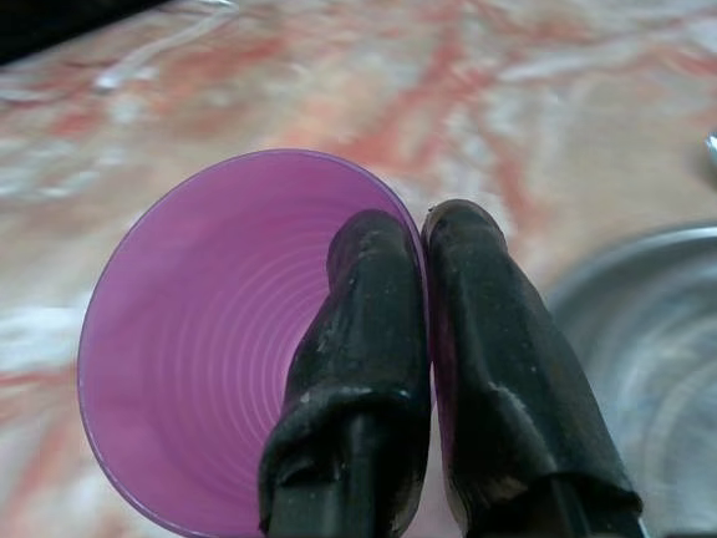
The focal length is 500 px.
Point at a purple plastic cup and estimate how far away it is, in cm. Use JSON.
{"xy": [201, 348], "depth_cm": 12.3}
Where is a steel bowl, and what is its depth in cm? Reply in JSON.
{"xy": [697, 348], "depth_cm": 17.7}
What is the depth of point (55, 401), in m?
0.231
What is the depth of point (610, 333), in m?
0.178
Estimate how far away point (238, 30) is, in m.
0.541
